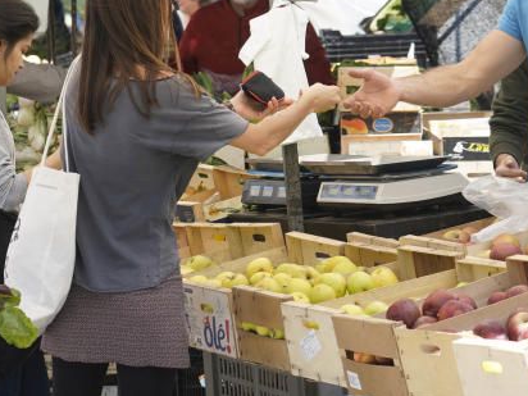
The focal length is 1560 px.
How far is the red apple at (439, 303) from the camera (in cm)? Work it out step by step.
Edge pixels: (420, 305), (463, 305)
True size ≈ 12.2 cm
Size in the image = 463 − 420 = 43 px
Depth = focal length × true size ÷ size in the image = 1560 × 12.2 ÷ 43 = 442.6 cm
